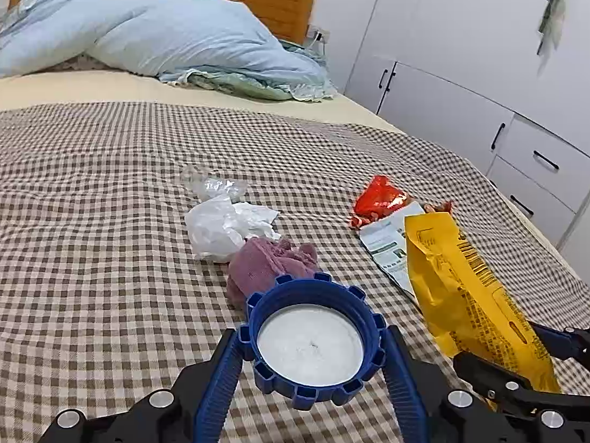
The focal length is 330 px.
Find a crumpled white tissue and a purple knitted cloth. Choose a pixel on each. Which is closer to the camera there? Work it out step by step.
Crumpled white tissue: pixel (225, 227), depth ≈ 29.0 cm
Purple knitted cloth: pixel (268, 262), depth ≈ 23.4 cm
Depths: 23.4 < 29.0
Answer: purple knitted cloth
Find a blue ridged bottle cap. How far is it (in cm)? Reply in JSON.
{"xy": [311, 341], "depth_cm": 11.6}
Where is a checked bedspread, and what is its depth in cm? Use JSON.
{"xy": [45, 241], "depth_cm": 23.9}
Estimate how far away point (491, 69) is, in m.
1.098
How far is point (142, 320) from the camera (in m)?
0.219
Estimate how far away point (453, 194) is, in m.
0.681
